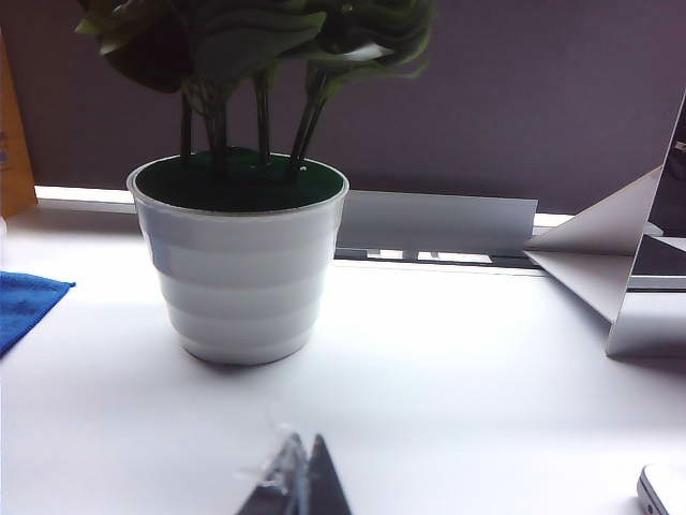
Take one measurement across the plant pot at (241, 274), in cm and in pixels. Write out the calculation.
Actual size ≈ 12.5 cm
Edge pixels: (153, 259), (328, 264)
Size in pixels = √((328 - 153)² + (264 - 259)²) = 175 px
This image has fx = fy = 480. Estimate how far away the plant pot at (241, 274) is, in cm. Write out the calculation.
Depth = focal length · actual size / size in pixels = 480 · 12.5 / 175 = 34.3 cm
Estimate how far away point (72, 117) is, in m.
0.623
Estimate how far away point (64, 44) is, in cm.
58.5
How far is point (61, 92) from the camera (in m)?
0.610
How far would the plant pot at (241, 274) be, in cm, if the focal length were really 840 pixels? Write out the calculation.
Depth = focal length · actual size / size in pixels = 840 · 12.5 / 175 = 60.0 cm
